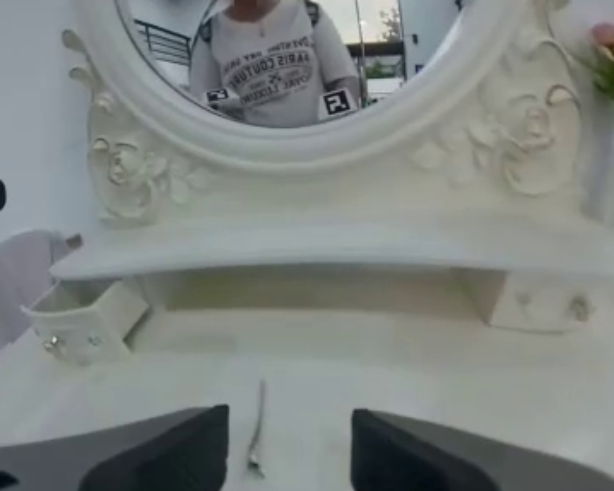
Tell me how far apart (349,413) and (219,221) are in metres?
0.28

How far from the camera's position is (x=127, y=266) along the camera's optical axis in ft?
0.80

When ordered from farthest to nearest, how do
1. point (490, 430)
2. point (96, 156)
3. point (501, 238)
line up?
point (96, 156) → point (501, 238) → point (490, 430)

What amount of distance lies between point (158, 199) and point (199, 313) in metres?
0.18

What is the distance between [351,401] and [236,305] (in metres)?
0.18

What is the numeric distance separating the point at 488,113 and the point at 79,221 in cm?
68.4

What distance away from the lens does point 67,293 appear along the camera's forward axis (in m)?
0.28

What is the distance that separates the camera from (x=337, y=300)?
0.980 ft

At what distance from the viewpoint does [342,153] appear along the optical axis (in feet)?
0.90

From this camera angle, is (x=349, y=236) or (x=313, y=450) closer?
(x=313, y=450)

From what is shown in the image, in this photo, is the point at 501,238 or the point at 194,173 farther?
the point at 194,173

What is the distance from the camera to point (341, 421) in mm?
166

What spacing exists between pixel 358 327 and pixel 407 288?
0.09 meters

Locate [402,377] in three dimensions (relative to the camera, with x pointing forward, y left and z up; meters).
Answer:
(0.196, -0.084, -0.110)

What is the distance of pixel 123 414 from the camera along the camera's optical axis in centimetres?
17.0

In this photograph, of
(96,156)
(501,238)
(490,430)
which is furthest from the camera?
(96,156)

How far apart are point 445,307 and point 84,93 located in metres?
0.61

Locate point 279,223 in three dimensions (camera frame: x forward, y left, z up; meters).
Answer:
(0.297, 0.031, 0.026)

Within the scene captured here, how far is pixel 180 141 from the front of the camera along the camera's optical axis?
288 mm

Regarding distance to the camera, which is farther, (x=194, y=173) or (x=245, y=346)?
(x=194, y=173)

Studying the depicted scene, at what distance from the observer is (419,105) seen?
242mm

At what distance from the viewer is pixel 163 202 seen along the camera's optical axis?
342 millimetres

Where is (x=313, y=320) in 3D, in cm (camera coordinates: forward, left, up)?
(27.1, -0.8, -8.1)
